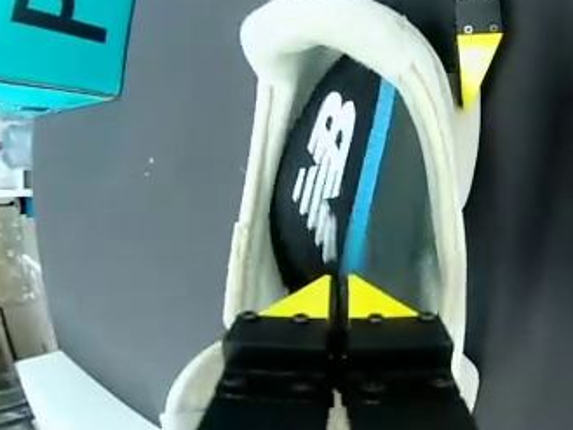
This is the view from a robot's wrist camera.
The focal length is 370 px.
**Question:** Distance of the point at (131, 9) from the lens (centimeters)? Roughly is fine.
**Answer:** Around 31 centimeters.

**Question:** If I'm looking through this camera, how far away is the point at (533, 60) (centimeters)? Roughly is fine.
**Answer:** Around 15 centimeters.

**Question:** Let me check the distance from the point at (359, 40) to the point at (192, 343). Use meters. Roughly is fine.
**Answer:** Around 0.29 meters.

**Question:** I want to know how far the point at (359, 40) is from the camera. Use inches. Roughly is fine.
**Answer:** Around 4 inches.

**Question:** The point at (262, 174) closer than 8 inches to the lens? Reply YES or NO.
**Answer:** YES.

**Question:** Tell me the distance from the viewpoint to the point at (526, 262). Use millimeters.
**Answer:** Around 164 millimeters.

